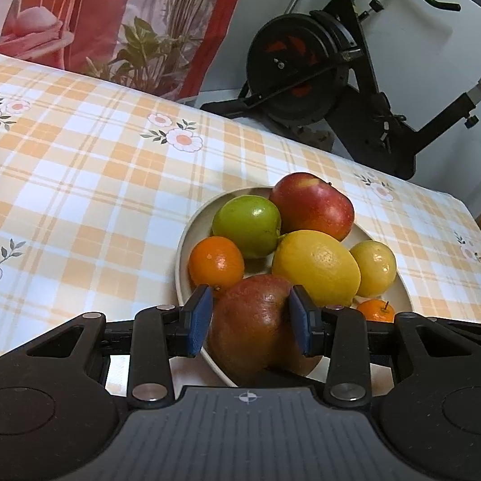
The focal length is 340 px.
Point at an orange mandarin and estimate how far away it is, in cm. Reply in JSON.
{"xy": [217, 266], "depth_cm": 19.9}
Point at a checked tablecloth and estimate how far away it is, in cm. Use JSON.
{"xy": [52, 188], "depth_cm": 22.6}
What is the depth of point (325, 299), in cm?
20.4
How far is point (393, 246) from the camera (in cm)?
35.1
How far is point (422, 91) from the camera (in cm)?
119.5
